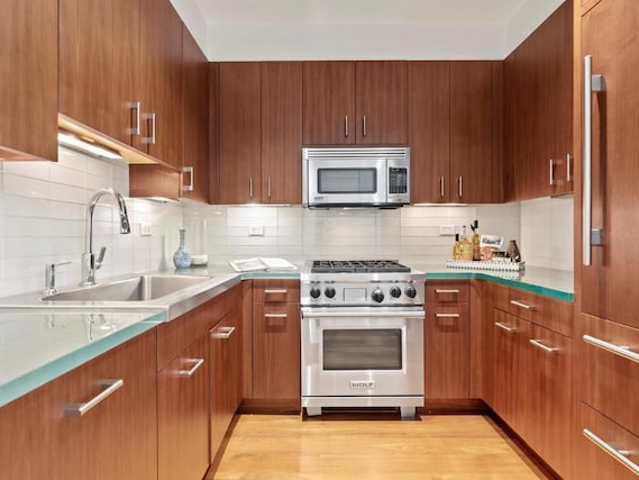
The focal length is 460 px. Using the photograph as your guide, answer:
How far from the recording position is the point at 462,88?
10.2ft

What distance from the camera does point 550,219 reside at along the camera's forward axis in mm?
2948

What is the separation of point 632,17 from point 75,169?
209 cm

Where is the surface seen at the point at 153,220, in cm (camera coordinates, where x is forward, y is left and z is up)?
(283, 103, 12)

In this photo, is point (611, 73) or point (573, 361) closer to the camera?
point (611, 73)

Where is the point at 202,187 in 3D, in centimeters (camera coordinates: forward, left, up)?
(296, 76, 34)

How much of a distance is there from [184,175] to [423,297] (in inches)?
62.3

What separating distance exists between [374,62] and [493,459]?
2502 mm

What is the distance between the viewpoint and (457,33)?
126 inches

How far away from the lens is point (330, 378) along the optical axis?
2758 mm

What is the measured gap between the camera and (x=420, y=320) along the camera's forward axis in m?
2.75

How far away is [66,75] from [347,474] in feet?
6.47

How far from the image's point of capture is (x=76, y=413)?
90 centimetres

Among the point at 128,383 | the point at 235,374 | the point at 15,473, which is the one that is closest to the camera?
the point at 15,473

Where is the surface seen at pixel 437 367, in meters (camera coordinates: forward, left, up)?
(2.79, -0.72, -0.78)

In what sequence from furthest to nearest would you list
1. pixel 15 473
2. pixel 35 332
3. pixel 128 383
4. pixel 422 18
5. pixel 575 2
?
pixel 422 18
pixel 575 2
pixel 128 383
pixel 35 332
pixel 15 473

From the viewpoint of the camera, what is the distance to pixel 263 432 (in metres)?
2.60

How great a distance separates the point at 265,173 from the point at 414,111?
1.11m

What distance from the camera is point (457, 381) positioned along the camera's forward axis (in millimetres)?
2790

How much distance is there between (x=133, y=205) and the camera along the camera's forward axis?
2.55 meters

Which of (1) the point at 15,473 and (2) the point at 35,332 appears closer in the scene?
(1) the point at 15,473

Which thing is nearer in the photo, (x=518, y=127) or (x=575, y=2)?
(x=575, y=2)

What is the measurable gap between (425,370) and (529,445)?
726 millimetres
